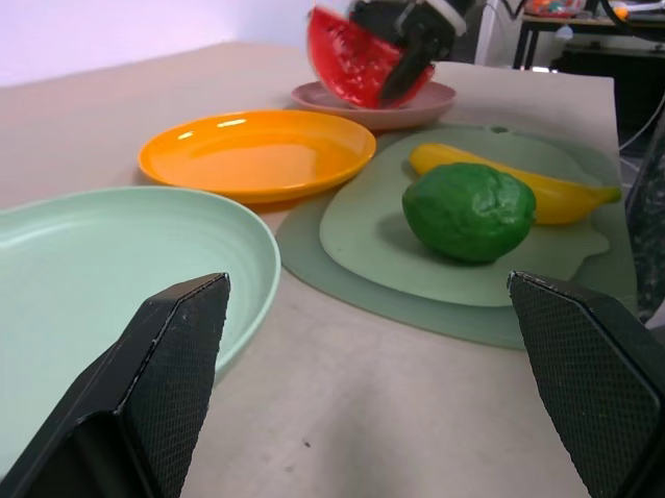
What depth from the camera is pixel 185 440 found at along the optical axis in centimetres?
7.2

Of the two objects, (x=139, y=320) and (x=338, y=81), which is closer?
(x=139, y=320)

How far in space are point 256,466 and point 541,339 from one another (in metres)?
0.105

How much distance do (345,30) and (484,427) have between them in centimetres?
35.3

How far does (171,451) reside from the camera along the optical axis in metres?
0.067

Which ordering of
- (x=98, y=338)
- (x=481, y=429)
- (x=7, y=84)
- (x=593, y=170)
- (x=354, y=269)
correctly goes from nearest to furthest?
1. (x=481, y=429)
2. (x=98, y=338)
3. (x=354, y=269)
4. (x=593, y=170)
5. (x=7, y=84)

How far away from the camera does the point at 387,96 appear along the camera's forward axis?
1.266 feet

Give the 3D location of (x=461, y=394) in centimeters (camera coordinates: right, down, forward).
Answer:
(5.2, 5.9, 16.5)

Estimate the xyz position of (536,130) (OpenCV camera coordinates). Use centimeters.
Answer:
(21.7, -12.6, 43.1)

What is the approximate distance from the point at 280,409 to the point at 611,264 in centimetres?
20.4

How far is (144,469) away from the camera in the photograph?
0.198ft

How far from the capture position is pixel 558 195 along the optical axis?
0.254 meters

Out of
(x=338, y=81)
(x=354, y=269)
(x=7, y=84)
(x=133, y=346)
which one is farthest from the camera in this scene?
(x=7, y=84)

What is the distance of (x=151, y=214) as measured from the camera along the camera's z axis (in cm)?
26.4

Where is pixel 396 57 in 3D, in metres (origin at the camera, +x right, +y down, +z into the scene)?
(0.059, -0.177, 0.375)

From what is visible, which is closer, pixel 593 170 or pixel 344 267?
pixel 344 267

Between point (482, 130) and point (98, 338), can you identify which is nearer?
point (98, 338)

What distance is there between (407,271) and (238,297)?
0.091 meters

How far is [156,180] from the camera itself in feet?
0.950

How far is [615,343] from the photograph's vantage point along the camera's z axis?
0.209 feet

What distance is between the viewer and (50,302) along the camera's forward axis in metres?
0.205

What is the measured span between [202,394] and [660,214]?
0.969 metres

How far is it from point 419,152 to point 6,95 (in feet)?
1.954
